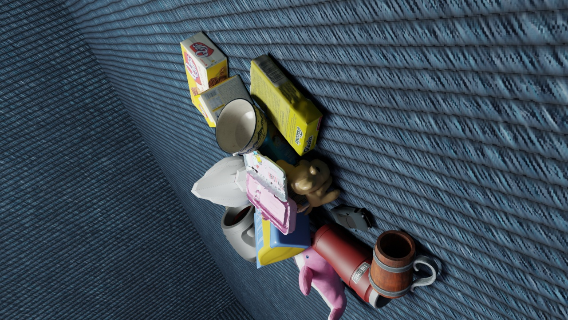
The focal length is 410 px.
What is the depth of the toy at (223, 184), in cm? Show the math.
Edge pixels: (191, 189), (246, 189)
Physical size across the line of sight ≈ 15.0 cm
Apparent size = 246 - 191 = 55 px
Distance from the camera = focal length * physical size / apparent size = 410 * 15.0 / 55 = 111.8 cm
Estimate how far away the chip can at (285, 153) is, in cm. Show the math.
Edge pixels: (262, 115), (306, 211)
Physical size across the line of sight ≈ 23.7 cm
Apparent size = sqrt((306 - 262)^2 + (211 - 115)^2) = 106 px
Distance from the camera = focal length * physical size / apparent size = 410 * 23.7 / 106 = 91.7 cm
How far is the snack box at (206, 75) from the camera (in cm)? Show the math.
Edge pixels: (186, 38), (201, 112)
Physical size across the line of sight ≈ 19.0 cm
Apparent size = sqrt((201 - 186)^2 + (112 - 38)^2) = 76 px
Distance from the camera = focal length * physical size / apparent size = 410 * 19.0 / 76 = 102.5 cm
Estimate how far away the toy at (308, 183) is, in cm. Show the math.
Edge pixels: (278, 160), (308, 213)
Physical size across the line of sight ≈ 12.3 cm
Apparent size = sqrt((308 - 278)^2 + (213 - 160)^2) = 61 px
Distance from the camera = focal length * physical size / apparent size = 410 * 12.3 / 61 = 82.7 cm
